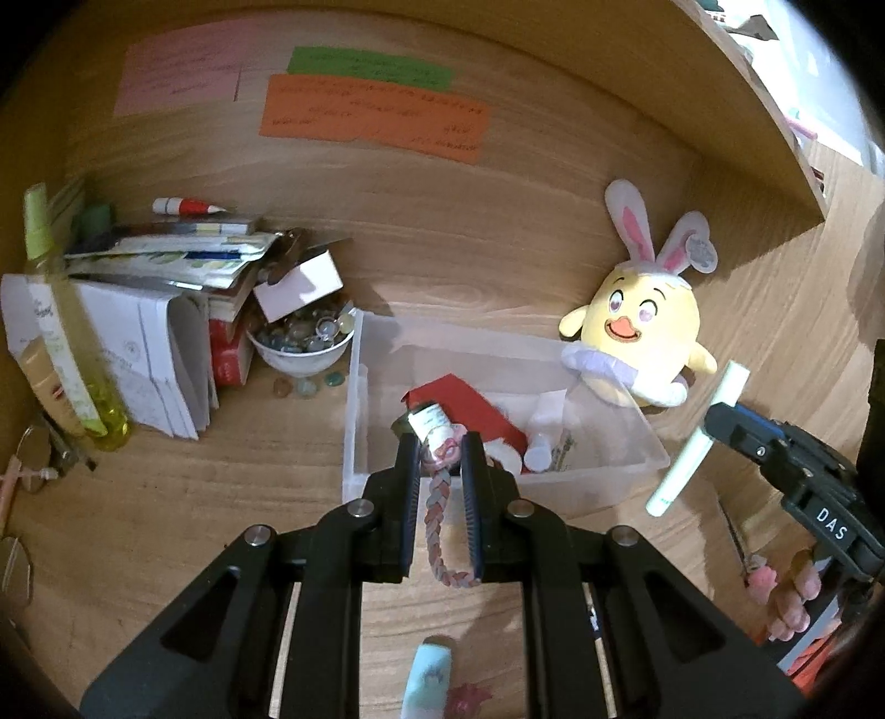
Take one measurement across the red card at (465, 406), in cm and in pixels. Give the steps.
True size: about 9.7 cm
Endpoints: (420, 386), (521, 431)
Size in the image = sqrt((521 - 420)^2 + (431 - 386)^2) = 111 px
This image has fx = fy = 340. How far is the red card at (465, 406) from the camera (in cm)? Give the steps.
Distance = focal length * true size / size in the image = 340 * 9.7 / 111 = 29.7 cm
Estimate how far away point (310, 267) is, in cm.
25.6
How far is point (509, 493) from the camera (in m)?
0.08
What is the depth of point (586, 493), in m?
0.23
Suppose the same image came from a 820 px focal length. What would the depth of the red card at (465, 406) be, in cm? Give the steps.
Distance = focal length * true size / size in the image = 820 * 9.7 / 111 = 71.7 cm
